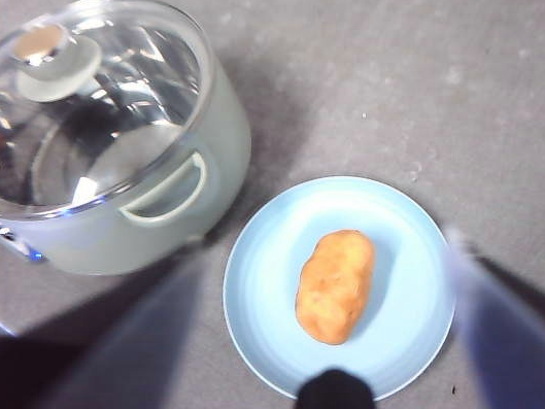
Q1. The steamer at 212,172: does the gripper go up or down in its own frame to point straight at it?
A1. down

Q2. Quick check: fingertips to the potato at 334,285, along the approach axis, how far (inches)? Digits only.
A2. 7.4

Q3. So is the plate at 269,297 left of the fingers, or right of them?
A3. left

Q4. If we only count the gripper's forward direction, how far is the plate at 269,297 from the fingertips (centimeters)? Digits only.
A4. 23.0

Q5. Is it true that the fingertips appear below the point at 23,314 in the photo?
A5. No

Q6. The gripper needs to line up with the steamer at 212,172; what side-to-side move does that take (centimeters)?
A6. 9.8 to the left

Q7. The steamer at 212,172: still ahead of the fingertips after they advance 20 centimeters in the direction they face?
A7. Yes

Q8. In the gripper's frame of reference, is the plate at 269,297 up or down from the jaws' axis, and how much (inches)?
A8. 7.6 down

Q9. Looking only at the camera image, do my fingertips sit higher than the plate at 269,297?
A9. Yes

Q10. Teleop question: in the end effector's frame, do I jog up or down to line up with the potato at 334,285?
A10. down

